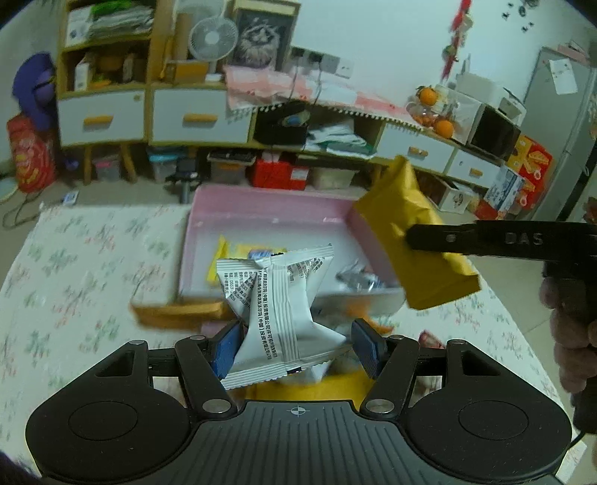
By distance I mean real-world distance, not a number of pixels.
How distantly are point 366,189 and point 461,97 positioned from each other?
750 mm

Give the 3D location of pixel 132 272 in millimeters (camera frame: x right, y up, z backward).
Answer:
(-197, -17, -287)

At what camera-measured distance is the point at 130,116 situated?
742mm

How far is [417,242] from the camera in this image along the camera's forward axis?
178mm

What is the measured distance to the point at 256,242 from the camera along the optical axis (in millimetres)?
372

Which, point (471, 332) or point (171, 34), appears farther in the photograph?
point (171, 34)

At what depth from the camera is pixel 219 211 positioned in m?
0.394

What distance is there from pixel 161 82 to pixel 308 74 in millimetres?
617

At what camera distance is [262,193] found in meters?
0.393

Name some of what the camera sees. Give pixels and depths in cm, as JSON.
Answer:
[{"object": "white snack packet", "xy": [278, 313], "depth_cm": 13.7}]

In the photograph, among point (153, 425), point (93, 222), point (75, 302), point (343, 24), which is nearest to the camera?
point (153, 425)

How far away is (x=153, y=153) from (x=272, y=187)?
1.660ft

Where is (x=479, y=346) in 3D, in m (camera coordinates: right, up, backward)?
(0.252, -0.124, -0.317)

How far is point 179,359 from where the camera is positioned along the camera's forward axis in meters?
0.081

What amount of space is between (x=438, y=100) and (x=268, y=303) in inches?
60.40

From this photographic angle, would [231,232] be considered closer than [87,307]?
No

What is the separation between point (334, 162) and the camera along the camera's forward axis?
3.686ft

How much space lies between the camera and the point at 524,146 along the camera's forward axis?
1212 mm
